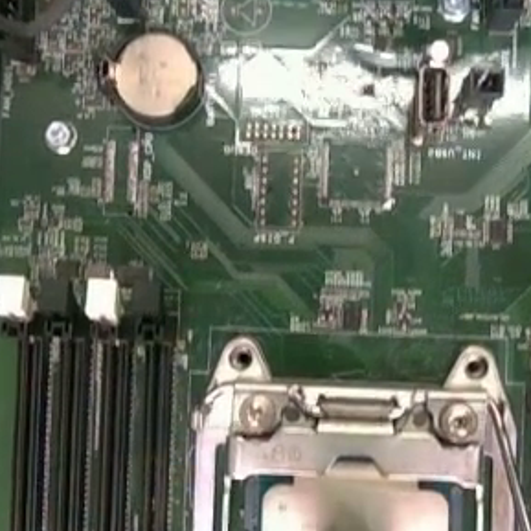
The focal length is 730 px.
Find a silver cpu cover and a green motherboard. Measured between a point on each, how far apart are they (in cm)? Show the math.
Silver cpu cover: pixel (366, 469), depth ≈ 16.6 cm
Green motherboard: pixel (395, 169), depth ≈ 17.6 cm
Difference across the image ≈ 7.0 cm
Depth difference = 17.6 - 16.6 = 1.0 cm
Straight-line distance = sqrt(difference across the image^2 + depth difference^2) = sqrt(7.0^2 + 1.0^2) = 7.1 cm
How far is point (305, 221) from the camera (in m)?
0.176
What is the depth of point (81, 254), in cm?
17.6
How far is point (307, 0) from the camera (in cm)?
17.7
